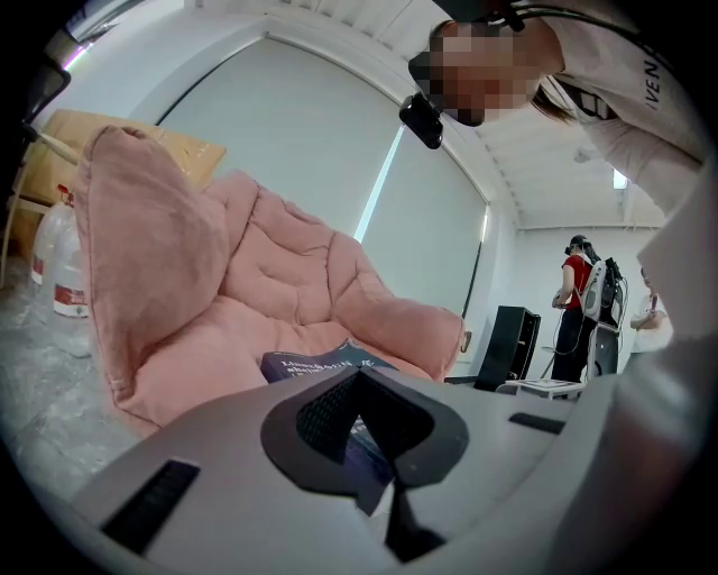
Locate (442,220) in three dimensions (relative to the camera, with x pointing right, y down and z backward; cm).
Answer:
(84.6, -62.4, -149.0)

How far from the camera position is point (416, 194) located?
1.310 m

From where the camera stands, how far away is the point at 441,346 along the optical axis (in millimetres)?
298

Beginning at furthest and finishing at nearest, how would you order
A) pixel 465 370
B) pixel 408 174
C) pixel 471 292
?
pixel 471 292 > pixel 465 370 > pixel 408 174

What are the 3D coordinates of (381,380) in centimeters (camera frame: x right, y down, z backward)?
(1.5, 5.4, -8.7)

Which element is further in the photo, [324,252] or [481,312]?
[481,312]

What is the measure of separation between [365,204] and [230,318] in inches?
43.01

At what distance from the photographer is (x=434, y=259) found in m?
1.467

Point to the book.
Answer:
(320, 362)

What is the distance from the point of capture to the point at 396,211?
48.23 inches

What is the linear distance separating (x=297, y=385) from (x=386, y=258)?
3.891 feet

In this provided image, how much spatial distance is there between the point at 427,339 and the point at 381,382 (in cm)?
26.6

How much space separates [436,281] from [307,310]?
1370 mm

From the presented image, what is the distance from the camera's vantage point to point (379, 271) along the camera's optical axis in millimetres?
1192

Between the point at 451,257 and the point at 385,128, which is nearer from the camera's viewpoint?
the point at 385,128

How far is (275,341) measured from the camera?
302mm

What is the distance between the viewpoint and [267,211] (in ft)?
1.701

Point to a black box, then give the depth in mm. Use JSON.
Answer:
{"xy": [506, 344], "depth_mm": 1442}

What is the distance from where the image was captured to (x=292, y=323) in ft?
1.455
